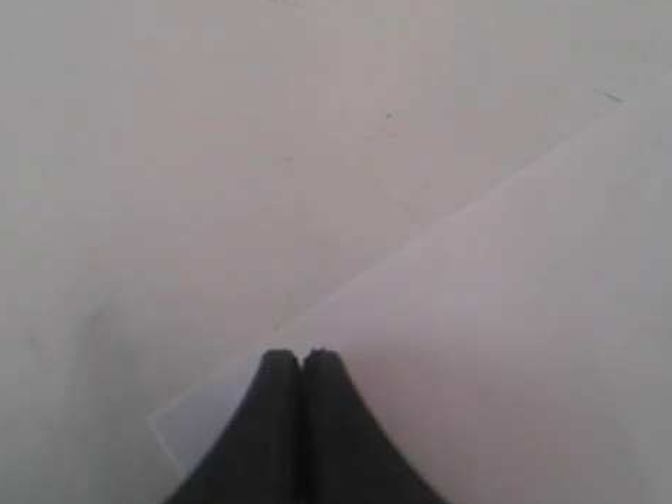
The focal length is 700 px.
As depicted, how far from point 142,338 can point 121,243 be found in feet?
0.060

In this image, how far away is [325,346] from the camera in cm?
14.1

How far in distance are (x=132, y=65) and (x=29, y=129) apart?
0.090 feet

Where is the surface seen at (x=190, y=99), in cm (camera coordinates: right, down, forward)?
(-3.1, -3.3, 14.9)

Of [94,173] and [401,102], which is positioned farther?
[401,102]

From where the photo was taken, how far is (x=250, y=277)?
139mm

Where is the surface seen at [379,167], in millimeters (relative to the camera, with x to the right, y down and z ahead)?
(10, -20, 167)

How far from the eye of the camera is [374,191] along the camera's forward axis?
6.42 inches

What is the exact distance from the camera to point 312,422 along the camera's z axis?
0.093 m

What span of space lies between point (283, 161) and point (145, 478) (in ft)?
0.233

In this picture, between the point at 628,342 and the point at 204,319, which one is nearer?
the point at 204,319

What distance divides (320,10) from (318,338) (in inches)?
3.43

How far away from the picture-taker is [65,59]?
13.8 cm

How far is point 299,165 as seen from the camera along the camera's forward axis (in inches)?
6.13

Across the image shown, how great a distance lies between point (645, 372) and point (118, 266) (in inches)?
5.08

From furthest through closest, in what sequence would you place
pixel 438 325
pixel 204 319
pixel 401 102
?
pixel 401 102 → pixel 438 325 → pixel 204 319

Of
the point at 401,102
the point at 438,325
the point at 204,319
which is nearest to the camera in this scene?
the point at 204,319

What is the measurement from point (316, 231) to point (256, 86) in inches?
1.46

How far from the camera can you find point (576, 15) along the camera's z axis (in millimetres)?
232

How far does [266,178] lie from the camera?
15.0 centimetres

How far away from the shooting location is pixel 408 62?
186 mm

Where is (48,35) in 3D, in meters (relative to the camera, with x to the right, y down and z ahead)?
(-0.058, -0.044, 0.138)

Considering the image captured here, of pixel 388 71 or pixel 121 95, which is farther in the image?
pixel 388 71
